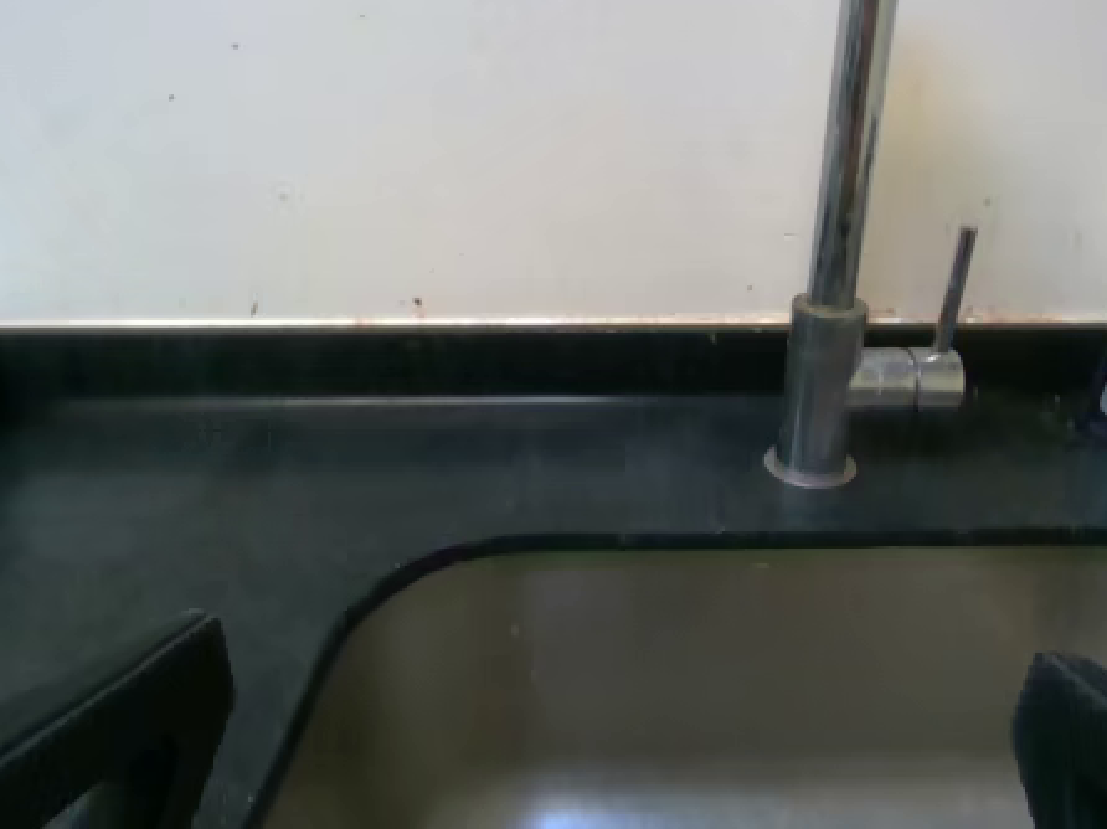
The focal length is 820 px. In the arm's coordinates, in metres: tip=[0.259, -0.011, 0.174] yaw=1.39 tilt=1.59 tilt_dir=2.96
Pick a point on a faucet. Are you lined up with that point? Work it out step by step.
Faucet: at (842, 378)
Going straight down, the gripper lands: below the image
Error right in the image ≈ 0.098 m
Error up in the image ≈ 0.292 m
Image right, in the arm's axes = (cos(yaw), sin(yaw)) = (cos(1.39), sin(1.39)) = (0.180, 0.984)
Image up, in the arm's axes = (-sin(yaw), cos(yaw)) = (-0.984, 0.180)
Move = error right × image right + error up × image up = 0.098 × (0.180, 0.984) + 0.292 × (-0.984, 0.180) = (-0.270, 0.149) m
Target = tip + move = (0.259, -0.011) + (-0.270, 0.149) = (-0.011, 0.138) m
Length of the move = √((-0.270)² + 0.149²) = 0.308 m
Lined up (within 0.02 m)? 0.308 ≥ 0.02, so no
